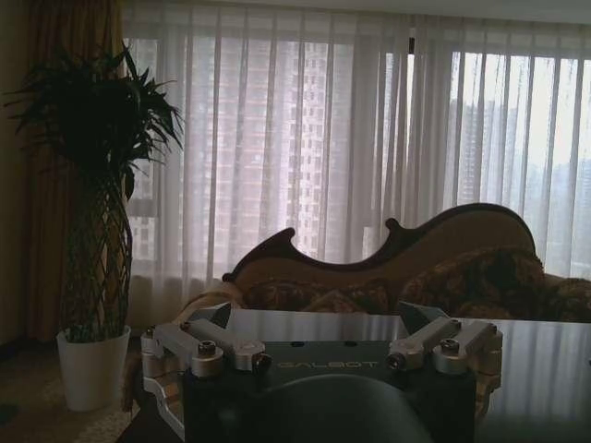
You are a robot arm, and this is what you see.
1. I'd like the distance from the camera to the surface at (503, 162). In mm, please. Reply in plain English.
In camera coordinates, the surface at (503, 162) has a depth of 2562 mm.
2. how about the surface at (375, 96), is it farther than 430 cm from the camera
No.
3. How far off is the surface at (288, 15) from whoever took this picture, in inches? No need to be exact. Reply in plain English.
Along the camera's viewing axis, the surface at (288, 15) is 96 in out.
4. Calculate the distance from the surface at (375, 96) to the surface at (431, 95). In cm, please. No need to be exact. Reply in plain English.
Going straight from the surface at (375, 96) to the surface at (431, 95) covers 40 cm.
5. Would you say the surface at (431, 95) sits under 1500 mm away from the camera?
No.
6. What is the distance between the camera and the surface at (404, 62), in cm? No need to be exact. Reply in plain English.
The surface at (404, 62) sits 250 cm from the camera.
